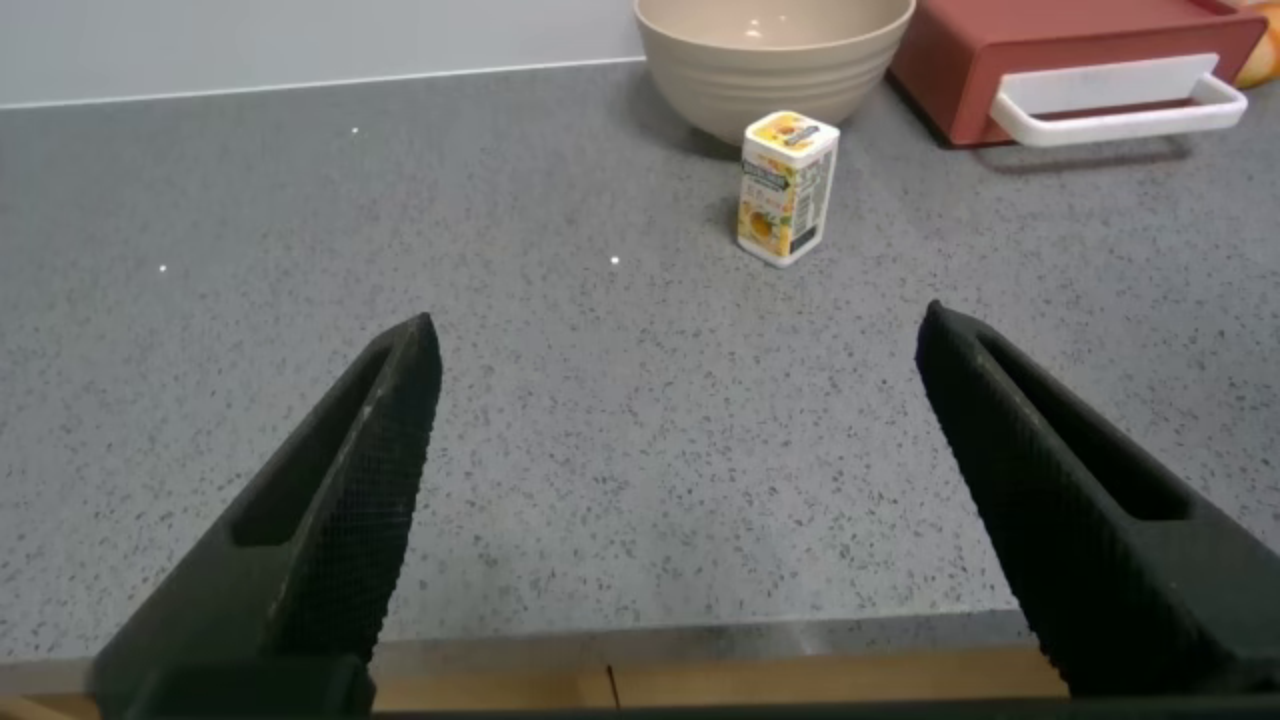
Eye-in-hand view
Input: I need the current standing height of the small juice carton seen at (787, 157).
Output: 7.8 cm
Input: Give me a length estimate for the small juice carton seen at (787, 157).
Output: 8.6 cm
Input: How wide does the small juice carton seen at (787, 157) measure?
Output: 5.1 cm
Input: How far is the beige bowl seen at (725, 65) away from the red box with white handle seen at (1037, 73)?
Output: 22.1 cm
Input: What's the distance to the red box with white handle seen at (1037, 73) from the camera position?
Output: 44.2 cm
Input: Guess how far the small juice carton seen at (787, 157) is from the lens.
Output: 35.0 cm
